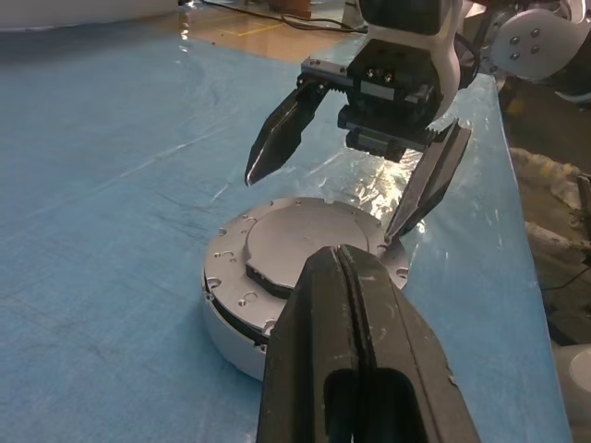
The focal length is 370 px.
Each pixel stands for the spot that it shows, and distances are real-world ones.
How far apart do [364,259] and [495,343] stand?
0.483 feet

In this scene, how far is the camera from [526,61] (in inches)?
9.53

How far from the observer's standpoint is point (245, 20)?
2.649ft

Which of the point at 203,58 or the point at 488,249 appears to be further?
the point at 203,58

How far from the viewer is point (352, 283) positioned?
0.244ft

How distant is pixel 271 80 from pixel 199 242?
32.9 centimetres

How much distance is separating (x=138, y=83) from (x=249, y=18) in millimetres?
522

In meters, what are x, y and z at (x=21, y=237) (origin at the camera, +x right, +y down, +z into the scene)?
(-0.155, 0.008, 0.204)

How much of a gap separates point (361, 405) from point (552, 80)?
28.5 centimetres

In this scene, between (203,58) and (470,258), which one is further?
(203,58)

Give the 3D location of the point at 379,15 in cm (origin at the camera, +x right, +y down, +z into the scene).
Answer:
(3.9, -9.9, 17.1)

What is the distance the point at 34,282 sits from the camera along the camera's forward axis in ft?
0.594

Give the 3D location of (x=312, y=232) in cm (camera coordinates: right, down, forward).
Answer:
(0.7, 0.4, 16.1)

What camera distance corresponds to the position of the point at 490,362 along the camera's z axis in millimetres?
176

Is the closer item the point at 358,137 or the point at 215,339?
the point at 215,339

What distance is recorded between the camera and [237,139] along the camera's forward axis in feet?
1.093

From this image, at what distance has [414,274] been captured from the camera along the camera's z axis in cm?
22.2

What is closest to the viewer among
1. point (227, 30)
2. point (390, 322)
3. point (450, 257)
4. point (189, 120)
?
point (390, 322)

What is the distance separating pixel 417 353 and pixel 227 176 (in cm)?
24.0

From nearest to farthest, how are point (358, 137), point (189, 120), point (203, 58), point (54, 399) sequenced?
point (54, 399)
point (358, 137)
point (189, 120)
point (203, 58)

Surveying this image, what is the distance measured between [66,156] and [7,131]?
0.223 ft

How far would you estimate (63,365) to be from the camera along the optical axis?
5.90 inches

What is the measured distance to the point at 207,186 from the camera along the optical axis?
26.8cm
